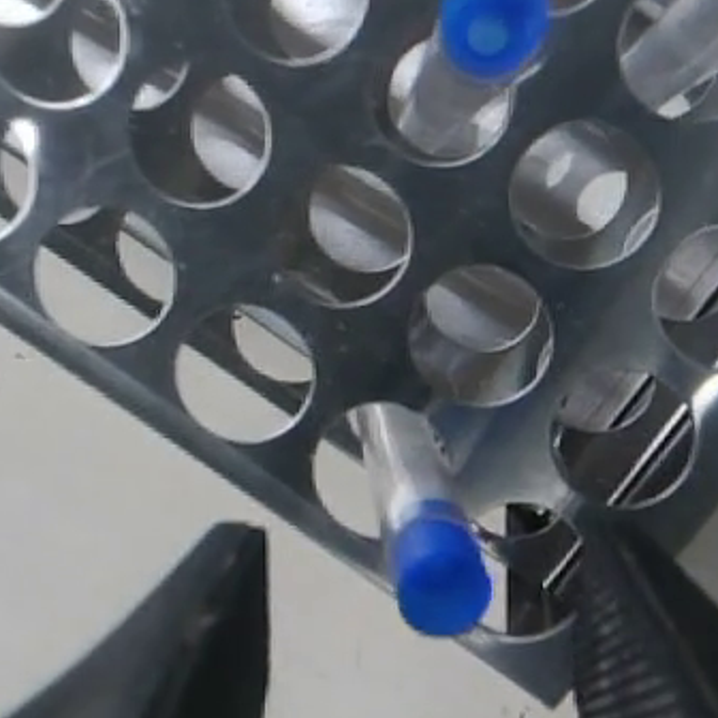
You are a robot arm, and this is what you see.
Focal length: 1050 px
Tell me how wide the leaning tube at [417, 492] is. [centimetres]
1.1 centimeters.
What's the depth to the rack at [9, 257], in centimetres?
16.0 centimeters.
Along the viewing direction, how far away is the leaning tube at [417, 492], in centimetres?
13.7 centimeters.
